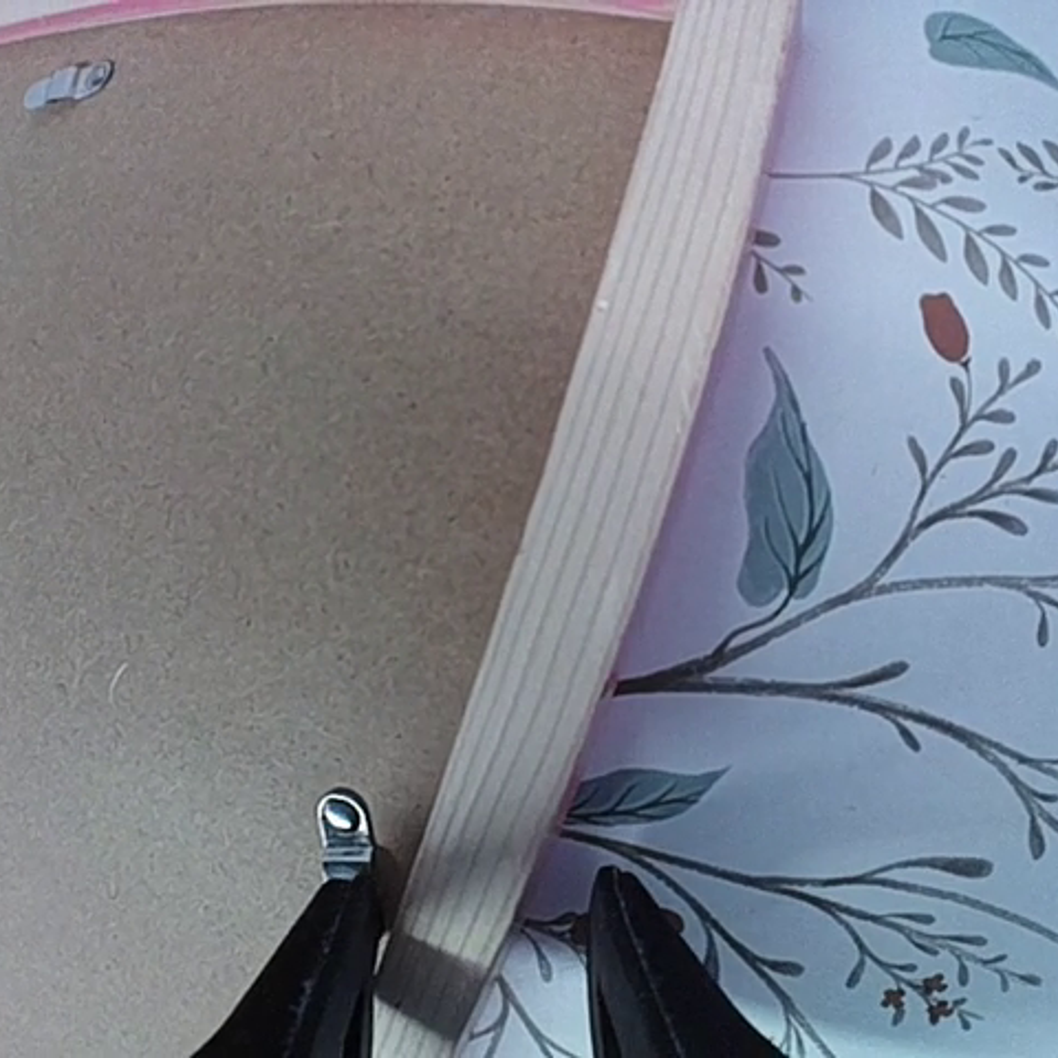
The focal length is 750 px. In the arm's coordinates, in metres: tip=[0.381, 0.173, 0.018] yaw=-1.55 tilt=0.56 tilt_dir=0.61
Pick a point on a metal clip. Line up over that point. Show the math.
Metal clip: at (344, 825)
Going straight down, the gripper lands at: (479, 909)
Error right in the image ≈ -0.021 m
Error up in the image ≈ 0.009 m
Image right, in the arm's axes = (cos(yaw), sin(yaw)) = (cos(-1.55), sin(-1.55)) = (0.021, -1.000)
Image up, in the arm's axes = (-sin(yaw), cos(yaw)) = (1.000, 0.021)
Move = error right × image right + error up × image up = -0.021 × (0.021, -1.000) + 0.009 × (1.000, 0.021) = (0.009, 0.021) m
Goal = tip + move = (0.381, 0.173) + (0.009, 0.021) = (0.390, 0.194) m
Distance to move = √(0.009² + 0.021²) = 0.023 m
Lined up before moving (within 0.02 m)? 0.023 ≥ 0.02, so no
